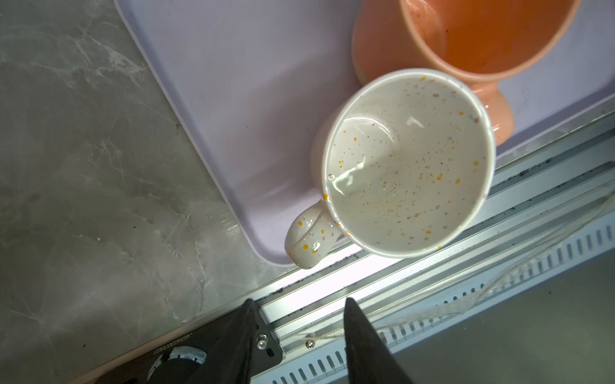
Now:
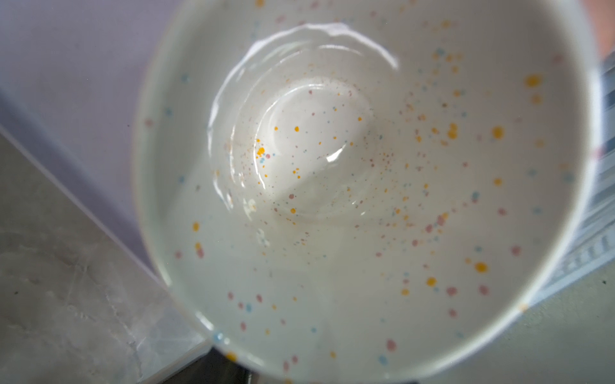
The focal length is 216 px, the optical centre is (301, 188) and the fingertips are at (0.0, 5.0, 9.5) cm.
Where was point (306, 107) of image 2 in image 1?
[366, 131]
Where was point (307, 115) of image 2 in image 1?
[365, 135]
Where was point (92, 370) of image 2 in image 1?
[166, 299]
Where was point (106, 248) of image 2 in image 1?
[206, 205]
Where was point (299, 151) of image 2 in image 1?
[349, 152]
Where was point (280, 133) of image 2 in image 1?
[345, 135]
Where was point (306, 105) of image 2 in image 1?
[366, 130]
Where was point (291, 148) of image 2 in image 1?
[345, 147]
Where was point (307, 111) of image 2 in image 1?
[365, 133]
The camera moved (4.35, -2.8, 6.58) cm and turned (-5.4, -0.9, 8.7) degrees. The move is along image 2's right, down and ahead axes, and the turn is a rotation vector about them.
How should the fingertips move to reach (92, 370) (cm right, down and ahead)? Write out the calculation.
Match in image 1: (166, 299)
Lens distortion: small
Corrected for the turn = (166, 299) rotated by (5.4, 0.9, -8.7) degrees = (192, 291)
Shift in x = 192 − 92 = 100 px
Pixels from centre = 192 − 301 = -109 px
Depth = (focal length × move right − pixels from centre × move ahead) / shift = (216 × 4.35 − (-109) × 6.58) / 100 = (939.6 − (-717.22)) / 100 = 1656.82 / 100 = 16.6 cm
Right of the camera ≈ -16.1 cm
Down from the camera ≈ 13.2 cm
Offset = (right, down, depth) − fingertips = (-16.1, 13.2, 16.6) − (0.0, 5.0, 9.5) = (-16.1, 8.2, 7.1) cm
Is that point where the fingertips would close? no
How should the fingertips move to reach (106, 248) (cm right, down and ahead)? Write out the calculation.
Match in image 1: (206, 205)
Lens distortion: small
Corrected for the turn = (206, 205) rotated by (5.4, 0.9, -8.7) degrees = (213, 198)
Shift in x = 213 − 106 = 107 px
Pixels from centre = 213 − 301 = -88 px
Depth = (focal length × move right − pixels from centre × move ahead) / shift = (216 × 4.35 − (-88) × 6.58) / 107 = (939.6 − (-579.04)) / 107 = 1518.64 / 107 = 14.2 cm
Right of the camera ≈ -12.9 cm
Down from the camera ≈ 3.7 cm
Offset = (right, down, depth) − fingertips = (-12.9, 3.7, 14.2) − (0.0, 5.0, 9.5) = (-12.9, -1.3, 4.7) cm
Is that point where the fingertips would close? no
